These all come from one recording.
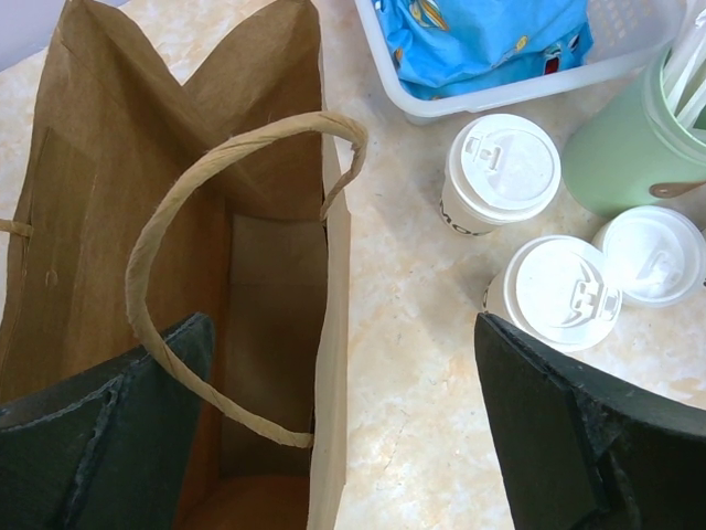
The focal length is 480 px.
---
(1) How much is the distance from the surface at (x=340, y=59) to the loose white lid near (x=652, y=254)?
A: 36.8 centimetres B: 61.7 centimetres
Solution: A
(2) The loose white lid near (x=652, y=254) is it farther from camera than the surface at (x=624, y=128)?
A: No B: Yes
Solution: B
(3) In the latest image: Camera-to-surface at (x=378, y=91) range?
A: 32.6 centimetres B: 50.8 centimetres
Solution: B
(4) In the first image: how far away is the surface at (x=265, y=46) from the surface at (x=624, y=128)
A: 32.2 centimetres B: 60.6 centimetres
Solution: A
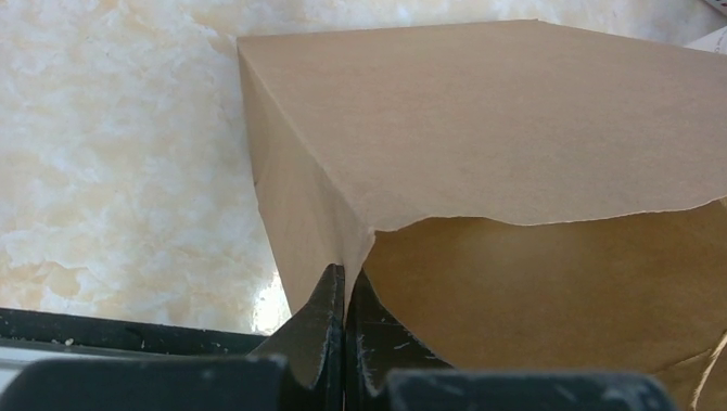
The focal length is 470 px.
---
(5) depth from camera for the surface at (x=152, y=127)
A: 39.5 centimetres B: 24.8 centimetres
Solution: A
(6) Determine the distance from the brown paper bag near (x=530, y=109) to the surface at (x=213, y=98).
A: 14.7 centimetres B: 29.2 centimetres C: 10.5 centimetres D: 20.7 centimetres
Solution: B
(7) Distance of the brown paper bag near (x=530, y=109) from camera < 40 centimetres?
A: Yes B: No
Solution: A
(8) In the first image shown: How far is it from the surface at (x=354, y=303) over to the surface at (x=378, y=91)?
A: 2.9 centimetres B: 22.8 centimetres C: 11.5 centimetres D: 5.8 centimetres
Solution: B
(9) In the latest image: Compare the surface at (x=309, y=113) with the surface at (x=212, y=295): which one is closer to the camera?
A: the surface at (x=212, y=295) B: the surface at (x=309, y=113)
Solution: B
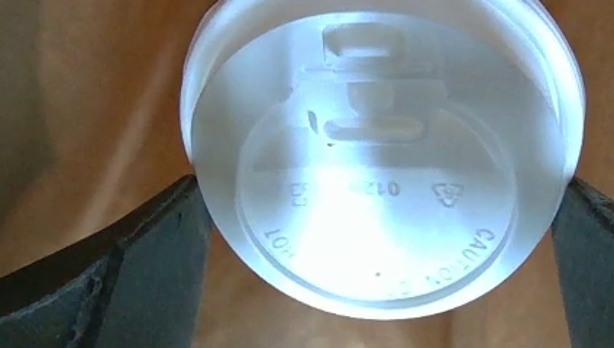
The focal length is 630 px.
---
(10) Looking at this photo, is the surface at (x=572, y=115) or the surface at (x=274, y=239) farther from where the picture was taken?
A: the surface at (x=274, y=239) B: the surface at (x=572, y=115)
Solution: A
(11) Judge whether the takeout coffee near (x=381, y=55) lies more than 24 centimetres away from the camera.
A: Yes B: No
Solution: B
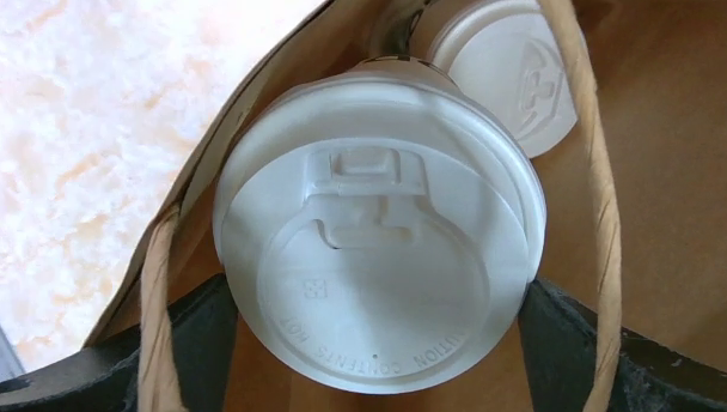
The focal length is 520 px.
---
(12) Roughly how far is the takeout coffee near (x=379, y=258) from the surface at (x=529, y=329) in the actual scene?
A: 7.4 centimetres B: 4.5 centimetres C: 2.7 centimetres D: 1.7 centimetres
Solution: B
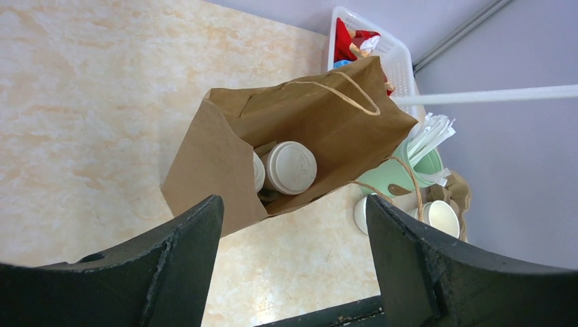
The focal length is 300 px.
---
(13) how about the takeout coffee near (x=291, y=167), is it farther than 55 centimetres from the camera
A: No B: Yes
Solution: A
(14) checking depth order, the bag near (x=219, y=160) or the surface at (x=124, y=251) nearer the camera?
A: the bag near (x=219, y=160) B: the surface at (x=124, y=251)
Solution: B
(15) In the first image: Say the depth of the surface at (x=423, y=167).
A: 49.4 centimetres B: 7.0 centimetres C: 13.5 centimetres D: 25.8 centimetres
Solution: A
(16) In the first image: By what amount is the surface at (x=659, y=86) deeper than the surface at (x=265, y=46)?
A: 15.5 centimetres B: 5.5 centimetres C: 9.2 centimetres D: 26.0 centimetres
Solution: A
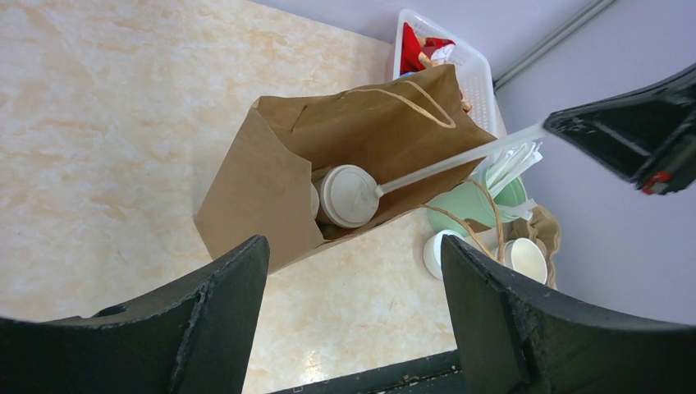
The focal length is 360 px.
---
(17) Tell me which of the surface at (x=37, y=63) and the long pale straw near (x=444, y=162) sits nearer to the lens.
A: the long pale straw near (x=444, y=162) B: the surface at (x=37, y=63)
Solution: A
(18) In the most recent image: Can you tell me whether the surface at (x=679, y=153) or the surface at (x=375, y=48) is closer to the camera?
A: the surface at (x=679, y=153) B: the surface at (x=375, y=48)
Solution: A
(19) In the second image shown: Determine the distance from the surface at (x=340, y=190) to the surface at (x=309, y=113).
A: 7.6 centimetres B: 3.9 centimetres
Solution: A
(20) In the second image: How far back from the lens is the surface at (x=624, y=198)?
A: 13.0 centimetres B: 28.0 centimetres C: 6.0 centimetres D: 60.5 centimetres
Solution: A
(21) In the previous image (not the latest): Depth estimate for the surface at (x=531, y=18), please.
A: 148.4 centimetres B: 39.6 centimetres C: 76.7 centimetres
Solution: C
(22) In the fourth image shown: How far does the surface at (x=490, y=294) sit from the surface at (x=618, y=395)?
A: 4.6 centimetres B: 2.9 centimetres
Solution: A
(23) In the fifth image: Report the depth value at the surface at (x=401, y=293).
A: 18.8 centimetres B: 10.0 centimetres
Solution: B
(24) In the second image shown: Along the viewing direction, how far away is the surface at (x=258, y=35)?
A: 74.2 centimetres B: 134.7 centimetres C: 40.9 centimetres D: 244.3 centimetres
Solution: C
